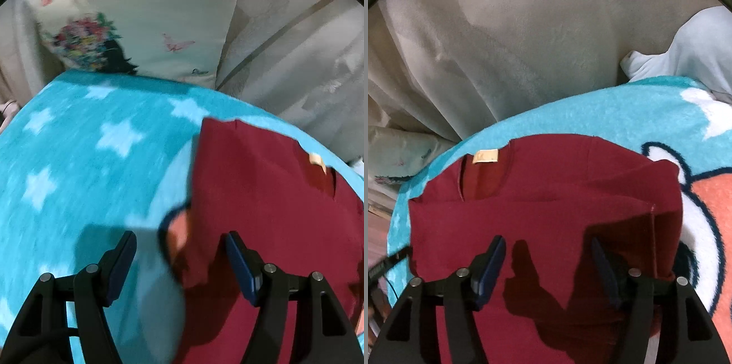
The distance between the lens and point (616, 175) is 5 inches.
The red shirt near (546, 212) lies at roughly 6 inches from the camera.
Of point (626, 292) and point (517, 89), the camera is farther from point (517, 89).
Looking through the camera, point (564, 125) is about 8 inches away.
